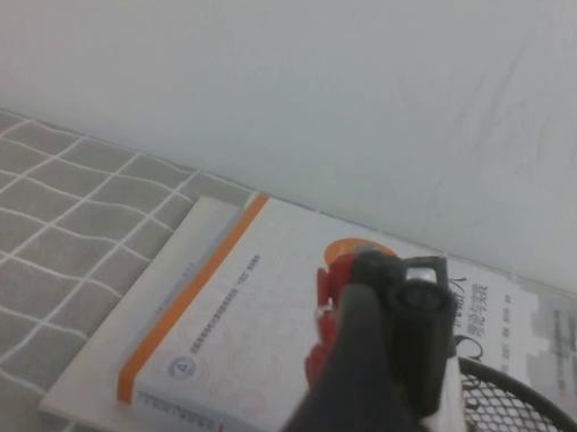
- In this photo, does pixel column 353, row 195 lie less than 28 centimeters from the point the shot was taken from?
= Nope.
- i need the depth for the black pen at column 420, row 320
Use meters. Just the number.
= 0.160
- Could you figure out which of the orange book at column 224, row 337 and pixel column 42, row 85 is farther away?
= pixel column 42, row 85
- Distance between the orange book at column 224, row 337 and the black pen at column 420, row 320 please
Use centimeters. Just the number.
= 19.1
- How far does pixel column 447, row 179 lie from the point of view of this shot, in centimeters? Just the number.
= 48.3
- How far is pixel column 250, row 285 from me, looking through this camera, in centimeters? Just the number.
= 37.8
